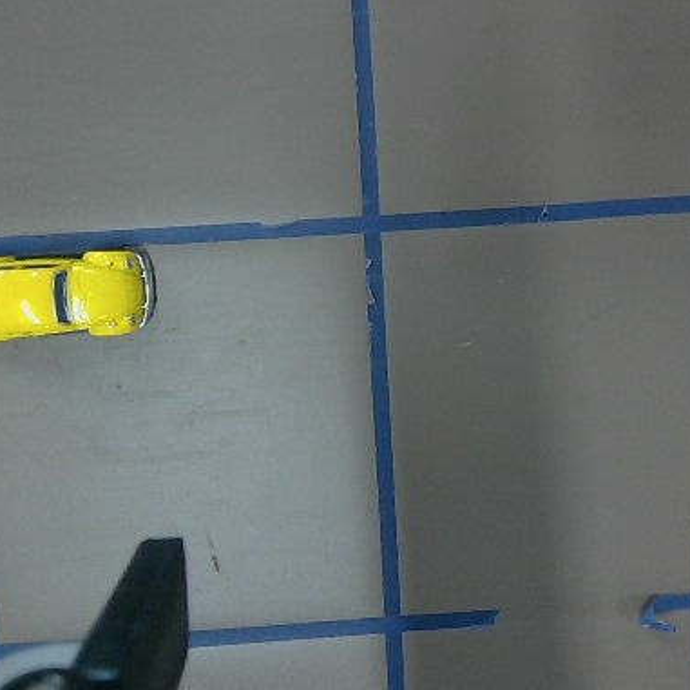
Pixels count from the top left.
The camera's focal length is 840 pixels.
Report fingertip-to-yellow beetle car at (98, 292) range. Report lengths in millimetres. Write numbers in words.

three hundred forty-two millimetres

